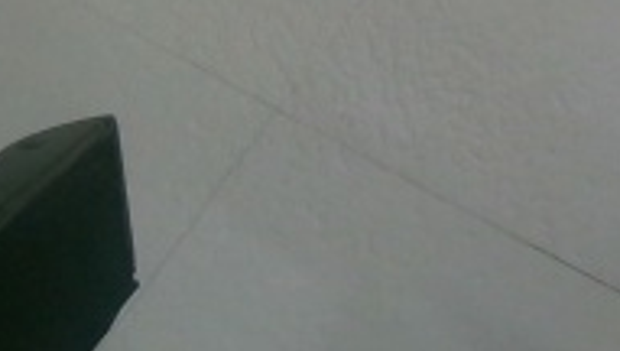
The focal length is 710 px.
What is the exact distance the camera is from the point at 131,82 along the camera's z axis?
0.224 m

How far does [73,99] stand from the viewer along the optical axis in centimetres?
22.7

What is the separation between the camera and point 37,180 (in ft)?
0.246

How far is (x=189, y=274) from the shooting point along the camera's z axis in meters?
0.194

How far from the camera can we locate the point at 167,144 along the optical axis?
0.212 metres

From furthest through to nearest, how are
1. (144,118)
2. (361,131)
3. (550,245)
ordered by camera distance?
(144,118) > (361,131) > (550,245)

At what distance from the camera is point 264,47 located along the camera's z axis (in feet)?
0.714

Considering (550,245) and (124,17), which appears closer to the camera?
(550,245)

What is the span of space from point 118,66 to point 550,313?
0.148 meters

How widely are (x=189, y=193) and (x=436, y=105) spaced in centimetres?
7.3

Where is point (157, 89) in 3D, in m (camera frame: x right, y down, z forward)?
(-0.045, -0.027, 0.221)

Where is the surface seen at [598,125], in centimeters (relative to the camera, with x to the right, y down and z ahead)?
(7.7, -1.3, 18.0)

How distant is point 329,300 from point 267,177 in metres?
0.039

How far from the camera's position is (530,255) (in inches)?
6.78

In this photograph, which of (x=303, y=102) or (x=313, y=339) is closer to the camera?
(x=313, y=339)

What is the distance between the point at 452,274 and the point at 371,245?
0.022 metres

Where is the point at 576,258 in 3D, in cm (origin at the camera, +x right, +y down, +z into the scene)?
(6.5, 2.1, 16.9)

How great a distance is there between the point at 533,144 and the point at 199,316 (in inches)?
3.82

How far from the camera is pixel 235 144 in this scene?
0.206 meters

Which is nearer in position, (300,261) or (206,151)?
(300,261)

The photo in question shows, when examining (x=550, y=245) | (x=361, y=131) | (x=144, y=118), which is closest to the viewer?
(x=550, y=245)

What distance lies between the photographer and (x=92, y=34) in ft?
0.775

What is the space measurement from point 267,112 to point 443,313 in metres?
0.077
